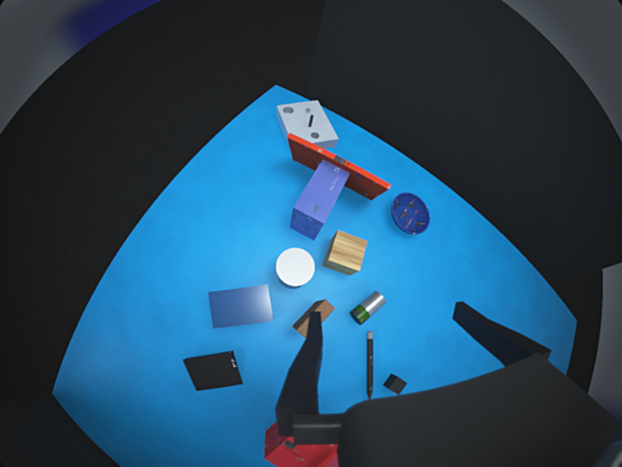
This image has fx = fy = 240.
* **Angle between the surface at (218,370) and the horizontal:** 16 deg
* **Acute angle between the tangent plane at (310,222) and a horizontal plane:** 90 deg
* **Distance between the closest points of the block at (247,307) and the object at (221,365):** 37 millimetres
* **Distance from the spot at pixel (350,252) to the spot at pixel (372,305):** 83 millimetres
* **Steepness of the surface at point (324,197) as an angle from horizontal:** 0 deg
